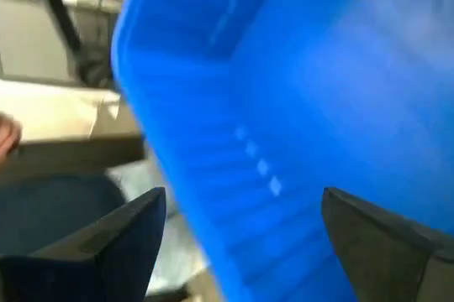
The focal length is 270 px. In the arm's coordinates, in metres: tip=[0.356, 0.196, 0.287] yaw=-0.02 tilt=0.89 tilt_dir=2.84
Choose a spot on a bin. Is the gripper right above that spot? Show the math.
Bin: at (298, 96)
Where the gripper would land: (429, 145)
Error right in the picture: about -0.161 m
Error up in the picture: about 0.058 m
Picture right, in the arm's axes = (cos(yaw), sin(yaw)) = (cos(-0.02), sin(-0.02)) = (1.000, -0.020)
Picture up, in the arm's axes = (-sin(yaw), cos(yaw)) = (0.020, 1.000)
Move = error right * picture right + error up * picture up = -0.161 * (1.000, -0.020) + 0.058 * (0.020, 1.000) = (-0.160, 0.061) m
New position = tip + move = (0.356, 0.196) + (-0.160, 0.061) = (0.196, 0.257) m
Length of the move = sqrt((-0.160)^2 + 0.061^2) = 0.171 m
Lined up (within 0.02 m)? 0.171 >= 0.02, so no
